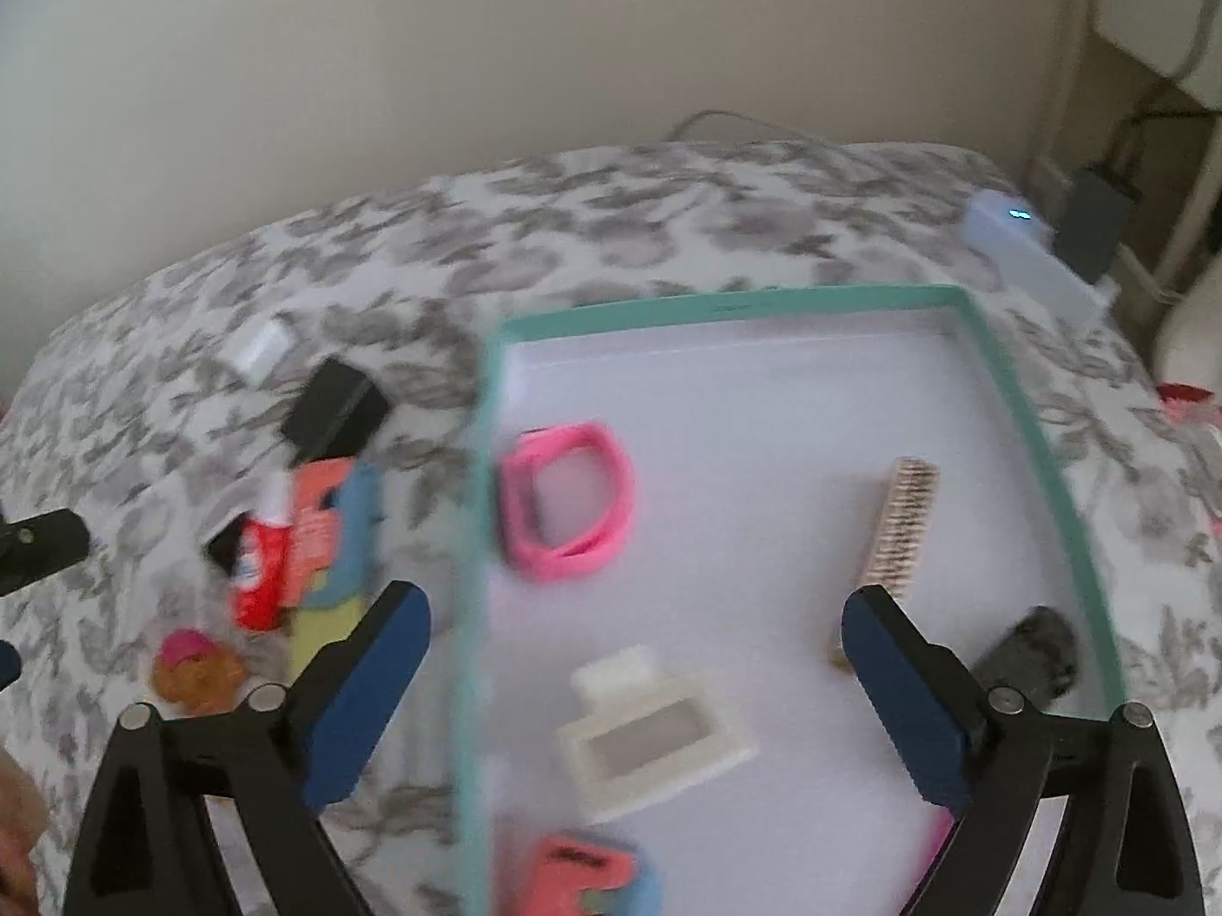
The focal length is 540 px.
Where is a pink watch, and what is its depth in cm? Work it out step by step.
Location: (595, 549)
Opposite edges: (499, 509), (633, 494)
Apparent size = sqrt((633 - 499)^2 + (509 - 494)^2) = 135 px
Physical size: about 5.0 cm
Depth = focal length * physical size / apparent size = 540 * 5.0 / 135 = 20.0 cm
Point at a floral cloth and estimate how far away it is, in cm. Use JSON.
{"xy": [595, 212], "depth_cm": 32.7}
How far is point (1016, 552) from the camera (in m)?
0.175
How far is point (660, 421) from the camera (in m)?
0.227
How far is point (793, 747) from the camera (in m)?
0.150
